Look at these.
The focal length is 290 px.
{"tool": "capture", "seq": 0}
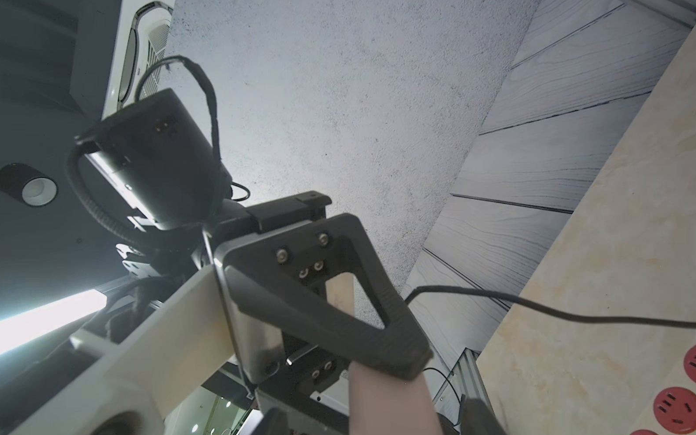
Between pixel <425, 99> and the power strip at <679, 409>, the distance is 57.8 centimetres.
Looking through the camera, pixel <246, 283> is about 10.6 centimetres away.
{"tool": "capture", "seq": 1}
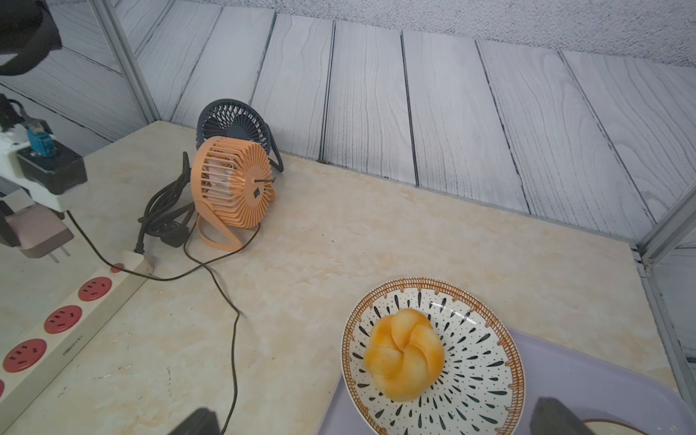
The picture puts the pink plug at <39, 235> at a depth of 33.3 centimetres.
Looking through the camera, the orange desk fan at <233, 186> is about 42.9 centimetres away.
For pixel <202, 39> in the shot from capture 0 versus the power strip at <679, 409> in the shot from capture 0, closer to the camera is the power strip at <679, 409> in the shot from capture 0.
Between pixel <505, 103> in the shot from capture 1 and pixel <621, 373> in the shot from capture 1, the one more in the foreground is pixel <621, 373> in the shot from capture 1.
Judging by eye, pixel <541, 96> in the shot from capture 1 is 47.3 centimetres from the camera.
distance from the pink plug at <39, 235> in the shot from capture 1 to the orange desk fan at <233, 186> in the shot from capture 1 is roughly 20.7 centimetres
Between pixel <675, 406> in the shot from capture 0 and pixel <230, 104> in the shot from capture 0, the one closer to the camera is pixel <675, 406> in the shot from capture 0.
